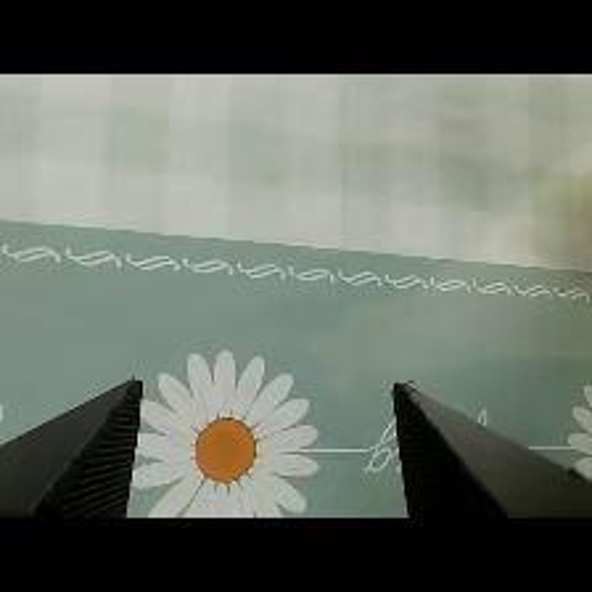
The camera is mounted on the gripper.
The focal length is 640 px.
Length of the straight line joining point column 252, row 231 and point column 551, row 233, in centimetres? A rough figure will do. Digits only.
23
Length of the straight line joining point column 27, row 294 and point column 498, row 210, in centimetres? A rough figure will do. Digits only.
33
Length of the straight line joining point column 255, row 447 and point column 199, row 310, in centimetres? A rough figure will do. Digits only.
9
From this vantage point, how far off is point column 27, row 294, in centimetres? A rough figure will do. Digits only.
36
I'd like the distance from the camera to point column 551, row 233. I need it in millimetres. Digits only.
477
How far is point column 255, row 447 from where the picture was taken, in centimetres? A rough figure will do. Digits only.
39
